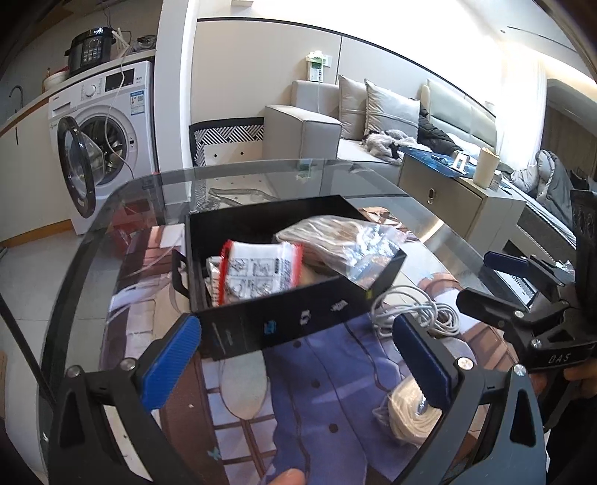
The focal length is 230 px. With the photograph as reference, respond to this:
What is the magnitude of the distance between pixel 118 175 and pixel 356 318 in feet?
3.844

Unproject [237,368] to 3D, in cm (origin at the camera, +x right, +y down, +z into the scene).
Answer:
(-5.0, 10.0, 16.7)

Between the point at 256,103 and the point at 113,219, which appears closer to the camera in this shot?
the point at 113,219

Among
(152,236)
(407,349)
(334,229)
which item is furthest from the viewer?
(152,236)

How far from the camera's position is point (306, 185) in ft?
1.618

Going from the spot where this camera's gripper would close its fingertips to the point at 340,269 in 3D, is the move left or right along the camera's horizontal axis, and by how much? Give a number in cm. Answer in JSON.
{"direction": "right", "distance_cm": 3.2}

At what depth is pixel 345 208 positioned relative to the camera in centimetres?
26.1

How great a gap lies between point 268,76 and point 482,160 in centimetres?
138.3

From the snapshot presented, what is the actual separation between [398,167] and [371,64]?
1051 millimetres

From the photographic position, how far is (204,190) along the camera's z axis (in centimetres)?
43.0

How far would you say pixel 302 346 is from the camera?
0.190 m

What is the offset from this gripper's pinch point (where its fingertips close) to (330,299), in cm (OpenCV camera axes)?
(2.5, 0.5, 4.2)

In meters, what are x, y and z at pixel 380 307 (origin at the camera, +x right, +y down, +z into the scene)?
(0.081, 0.058, 0.206)

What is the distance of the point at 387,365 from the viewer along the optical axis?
17.7 cm

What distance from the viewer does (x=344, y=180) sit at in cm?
53.6

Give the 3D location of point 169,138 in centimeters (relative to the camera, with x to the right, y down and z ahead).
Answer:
(-60.0, -51.7, 86.9)

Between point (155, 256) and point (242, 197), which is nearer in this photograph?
point (155, 256)

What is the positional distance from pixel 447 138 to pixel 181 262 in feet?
6.204

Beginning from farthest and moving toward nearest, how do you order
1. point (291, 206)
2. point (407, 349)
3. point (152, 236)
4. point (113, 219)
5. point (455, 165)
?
point (455, 165), point (113, 219), point (152, 236), point (291, 206), point (407, 349)

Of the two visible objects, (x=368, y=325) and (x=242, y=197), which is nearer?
(x=368, y=325)

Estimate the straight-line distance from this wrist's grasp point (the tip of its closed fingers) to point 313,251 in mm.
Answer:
69

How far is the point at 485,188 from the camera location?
1.936 feet

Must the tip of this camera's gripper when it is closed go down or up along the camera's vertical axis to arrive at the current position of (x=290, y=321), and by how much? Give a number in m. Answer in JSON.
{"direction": "down", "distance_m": 0.021}

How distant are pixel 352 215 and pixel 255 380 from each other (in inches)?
7.67

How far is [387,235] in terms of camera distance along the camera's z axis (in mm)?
190

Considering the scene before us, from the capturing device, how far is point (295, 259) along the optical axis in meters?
0.182

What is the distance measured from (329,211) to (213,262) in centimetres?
14.5
